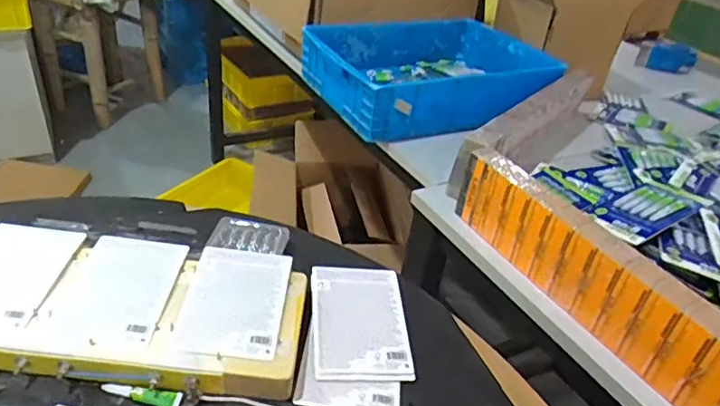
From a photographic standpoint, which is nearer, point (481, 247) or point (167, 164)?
point (481, 247)

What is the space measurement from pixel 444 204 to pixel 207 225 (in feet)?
1.353

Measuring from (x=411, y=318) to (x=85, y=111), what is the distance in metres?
2.452

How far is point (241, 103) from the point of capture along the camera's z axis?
2530mm

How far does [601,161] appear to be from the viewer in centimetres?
113.4

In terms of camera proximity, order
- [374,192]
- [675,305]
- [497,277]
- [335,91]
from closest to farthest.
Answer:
1. [675,305]
2. [497,277]
3. [335,91]
4. [374,192]

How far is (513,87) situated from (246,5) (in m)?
0.899

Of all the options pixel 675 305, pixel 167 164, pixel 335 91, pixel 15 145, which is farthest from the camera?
pixel 167 164

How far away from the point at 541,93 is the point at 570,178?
0.174m

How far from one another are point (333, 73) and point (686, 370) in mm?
827

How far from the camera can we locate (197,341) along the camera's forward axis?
58.2 centimetres

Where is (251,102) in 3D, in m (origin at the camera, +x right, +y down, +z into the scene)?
(-0.498, -0.459, 2.501)

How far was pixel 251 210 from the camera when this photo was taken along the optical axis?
153.7cm

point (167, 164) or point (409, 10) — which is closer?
point (409, 10)

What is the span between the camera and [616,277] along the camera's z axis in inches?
26.59

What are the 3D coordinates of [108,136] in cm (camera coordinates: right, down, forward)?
(-116.7, -30.8, 248.3)

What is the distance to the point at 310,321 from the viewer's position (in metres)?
0.671

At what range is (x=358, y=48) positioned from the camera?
4.403 feet

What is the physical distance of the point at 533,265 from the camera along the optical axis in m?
0.796

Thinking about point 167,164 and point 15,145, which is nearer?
point 15,145

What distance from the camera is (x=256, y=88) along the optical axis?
2.486 meters

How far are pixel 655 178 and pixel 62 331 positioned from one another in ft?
3.045

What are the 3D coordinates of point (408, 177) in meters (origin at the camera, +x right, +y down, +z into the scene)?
(0.096, -0.051, 1.100)
